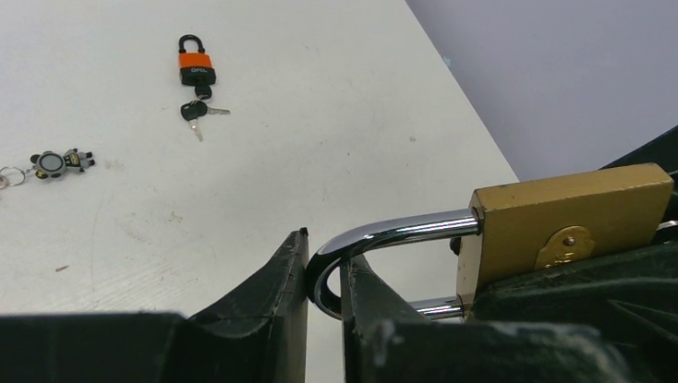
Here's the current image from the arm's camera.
Question: What's the additional depth of the point at (171, 16) compared with the point at (97, 242) in millimetres? Leave out the unit.
Answer: 139

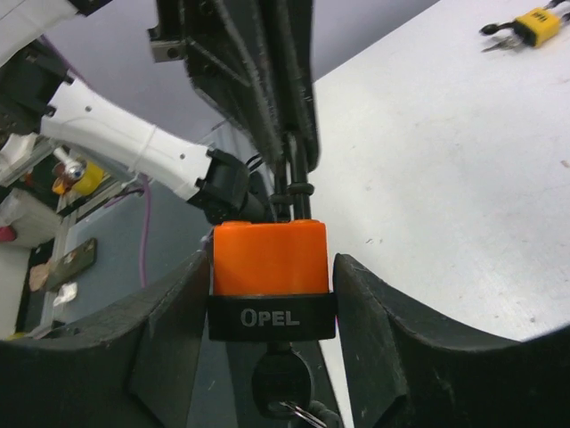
Question: What's the additional depth of the point at (473, 50) compared with the point at (266, 34) in millimetres? Leave out the unit.
Answer: 431

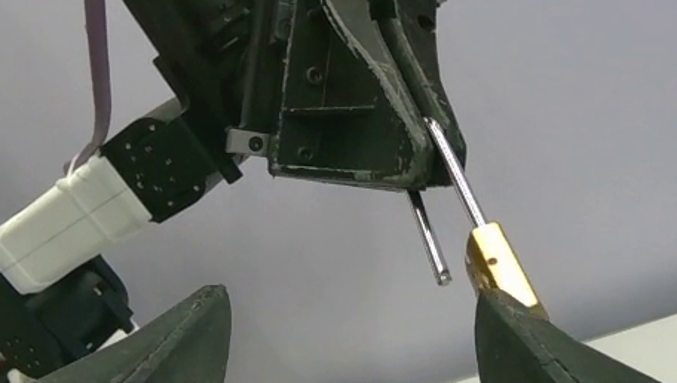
Question: What's the additional depth of the point at (83, 224) compared with the point at (358, 100) in millimetres? Leave out the unit.
Answer: 216

